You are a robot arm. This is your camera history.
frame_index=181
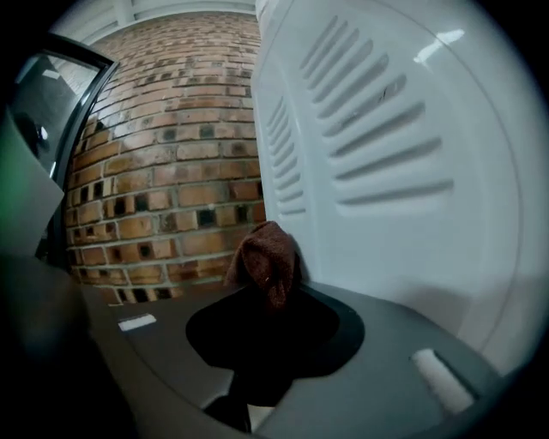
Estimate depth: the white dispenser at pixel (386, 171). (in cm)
4.0 cm
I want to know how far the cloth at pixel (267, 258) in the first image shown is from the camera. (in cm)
9.4 cm
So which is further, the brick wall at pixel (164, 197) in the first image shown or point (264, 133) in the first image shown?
The brick wall at pixel (164, 197) in the first image shown
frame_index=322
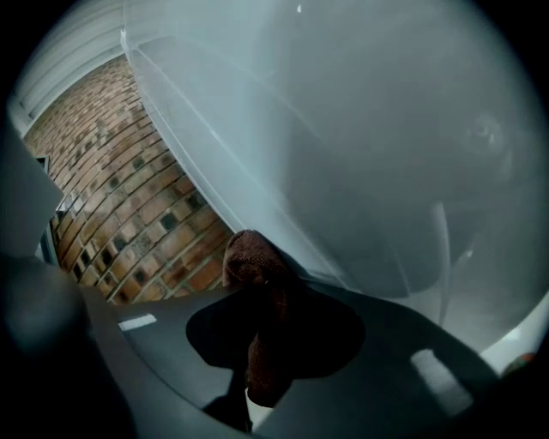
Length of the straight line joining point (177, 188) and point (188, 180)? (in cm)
3.8 cm
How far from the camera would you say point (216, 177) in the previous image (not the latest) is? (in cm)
30.0 cm
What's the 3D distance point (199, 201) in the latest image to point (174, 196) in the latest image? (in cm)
7.7 cm
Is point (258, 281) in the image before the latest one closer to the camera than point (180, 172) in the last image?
Yes
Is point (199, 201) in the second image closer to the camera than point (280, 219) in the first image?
No
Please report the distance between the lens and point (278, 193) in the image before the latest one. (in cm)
13.9 cm
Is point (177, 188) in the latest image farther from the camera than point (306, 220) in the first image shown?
Yes
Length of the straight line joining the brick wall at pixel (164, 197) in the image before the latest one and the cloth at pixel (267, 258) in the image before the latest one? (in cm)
31.5 cm
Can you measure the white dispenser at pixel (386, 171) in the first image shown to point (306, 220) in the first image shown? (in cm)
7.6 cm
